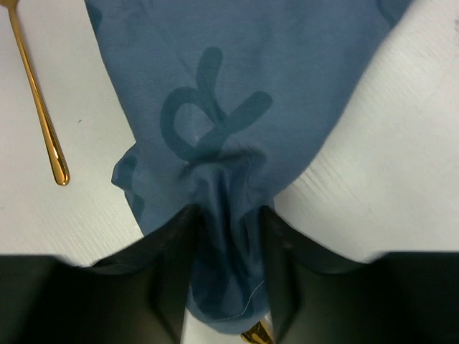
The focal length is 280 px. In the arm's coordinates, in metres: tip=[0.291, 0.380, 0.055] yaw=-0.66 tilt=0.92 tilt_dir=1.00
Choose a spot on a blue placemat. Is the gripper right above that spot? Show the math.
Blue placemat: at (216, 107)
Spot straight below the gripper: (227, 210)
Offset right in the picture ≈ -0.006 m
Offset up in the picture ≈ 0.055 m
Picture right, in the arm's axes = (cos(yaw), sin(yaw)) = (cos(-0.66), sin(-0.66)) = (0.790, -0.613)
Picture up, in the arm's axes = (-sin(yaw), cos(yaw)) = (0.613, 0.790)
Move = offset right × picture right + offset up × picture up = -0.006 × (0.790, -0.613) + 0.055 × (0.613, 0.790) = (0.029, 0.047) m
New position = tip + move = (0.291, 0.380) + (0.029, 0.047) = (0.320, 0.427) m
Length of the move = √(0.029² + 0.047²) = 0.055 m
Lined up (within 0.02 m)? 0.055 ≥ 0.02, so no
